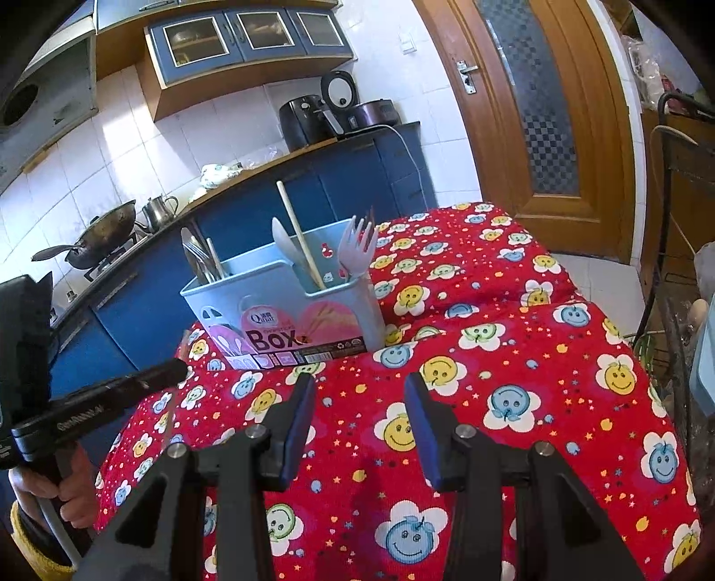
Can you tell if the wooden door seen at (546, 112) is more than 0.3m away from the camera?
yes
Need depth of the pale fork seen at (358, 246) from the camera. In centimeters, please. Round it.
around 19cm
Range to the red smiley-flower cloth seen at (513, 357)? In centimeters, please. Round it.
around 18cm
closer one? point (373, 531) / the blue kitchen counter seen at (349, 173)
point (373, 531)
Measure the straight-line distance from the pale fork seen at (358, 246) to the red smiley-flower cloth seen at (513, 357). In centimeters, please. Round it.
around 14cm
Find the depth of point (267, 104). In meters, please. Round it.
around 1.11m
